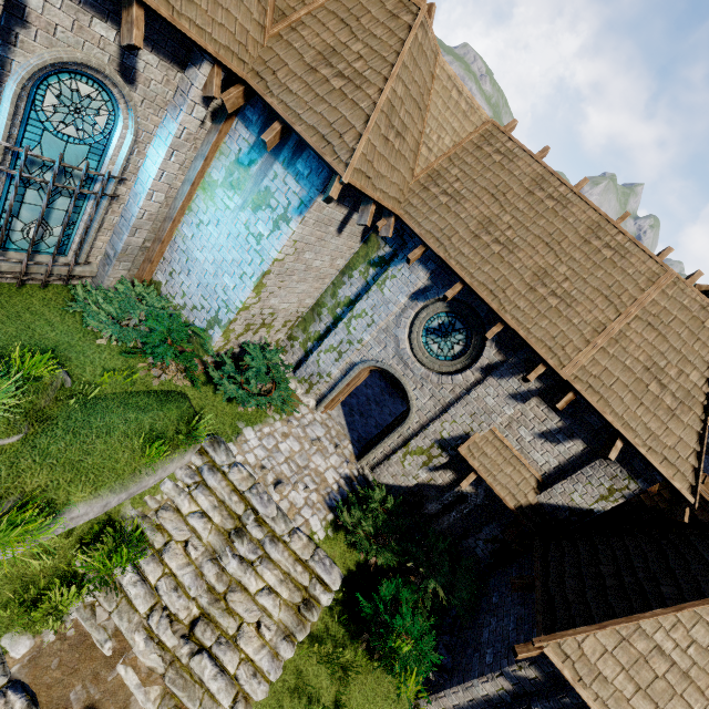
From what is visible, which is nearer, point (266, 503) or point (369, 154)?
point (369, 154)

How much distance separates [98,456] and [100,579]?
2199 millimetres

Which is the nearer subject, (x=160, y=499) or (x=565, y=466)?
(x=160, y=499)

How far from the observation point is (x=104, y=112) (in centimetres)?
627

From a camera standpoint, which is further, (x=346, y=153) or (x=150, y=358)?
(x=150, y=358)

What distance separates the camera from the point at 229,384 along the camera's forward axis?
8617mm

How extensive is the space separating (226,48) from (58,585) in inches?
392

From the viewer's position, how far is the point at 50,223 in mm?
7078

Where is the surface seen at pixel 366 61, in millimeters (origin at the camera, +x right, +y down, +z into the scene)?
(226, -5686, 6879)

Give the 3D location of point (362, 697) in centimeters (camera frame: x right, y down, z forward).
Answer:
(17, 714, 739)

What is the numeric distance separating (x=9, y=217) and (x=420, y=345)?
8.84 m

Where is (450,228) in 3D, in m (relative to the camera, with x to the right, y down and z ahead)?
(2.36, -3.10, 8.73)

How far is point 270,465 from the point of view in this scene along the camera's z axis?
8883 millimetres

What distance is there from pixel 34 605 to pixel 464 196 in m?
12.0

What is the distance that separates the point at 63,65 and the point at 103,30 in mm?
812

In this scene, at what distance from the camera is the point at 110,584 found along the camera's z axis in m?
6.54

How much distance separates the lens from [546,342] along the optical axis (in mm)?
7961

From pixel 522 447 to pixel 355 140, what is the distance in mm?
7847

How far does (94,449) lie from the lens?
6305 mm

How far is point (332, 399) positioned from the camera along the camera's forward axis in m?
11.0

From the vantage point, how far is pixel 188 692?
20.8 feet

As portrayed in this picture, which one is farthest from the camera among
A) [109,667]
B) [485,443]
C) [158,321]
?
[485,443]

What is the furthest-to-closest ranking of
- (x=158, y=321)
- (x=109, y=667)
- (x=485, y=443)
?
1. (x=485, y=443)
2. (x=158, y=321)
3. (x=109, y=667)
